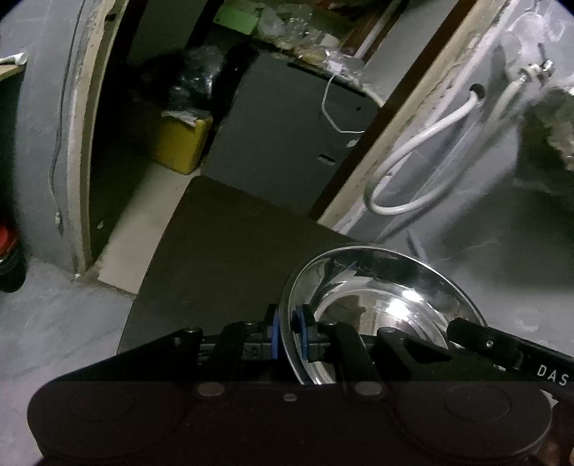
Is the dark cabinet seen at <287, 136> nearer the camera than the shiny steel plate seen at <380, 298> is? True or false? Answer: False.
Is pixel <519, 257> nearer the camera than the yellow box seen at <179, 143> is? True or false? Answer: True.
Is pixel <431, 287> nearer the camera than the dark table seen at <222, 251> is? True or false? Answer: True.
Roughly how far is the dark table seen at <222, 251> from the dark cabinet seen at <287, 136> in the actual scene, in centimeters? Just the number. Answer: 74.4
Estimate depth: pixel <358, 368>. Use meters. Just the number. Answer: 0.071
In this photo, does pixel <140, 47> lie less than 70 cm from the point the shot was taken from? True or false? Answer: False.
